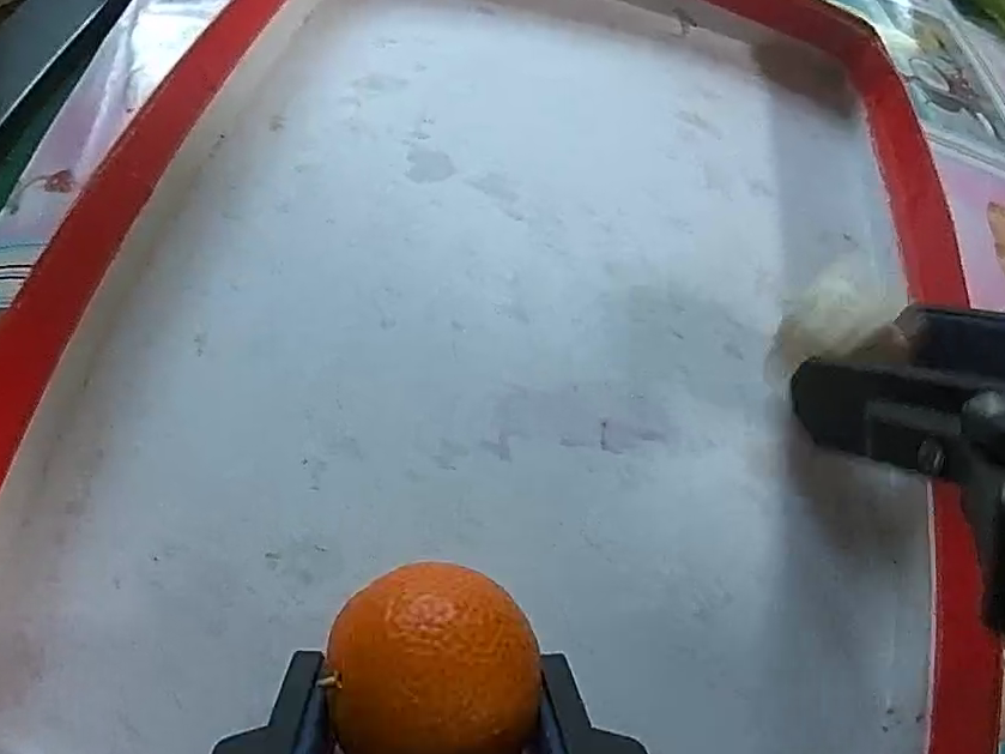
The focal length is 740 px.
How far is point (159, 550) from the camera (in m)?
0.143
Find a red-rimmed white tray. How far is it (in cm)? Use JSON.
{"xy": [440, 258], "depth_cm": 17.3}
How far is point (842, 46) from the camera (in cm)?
20.6
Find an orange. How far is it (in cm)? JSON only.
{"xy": [434, 680], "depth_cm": 9.8}
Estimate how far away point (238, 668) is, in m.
0.134
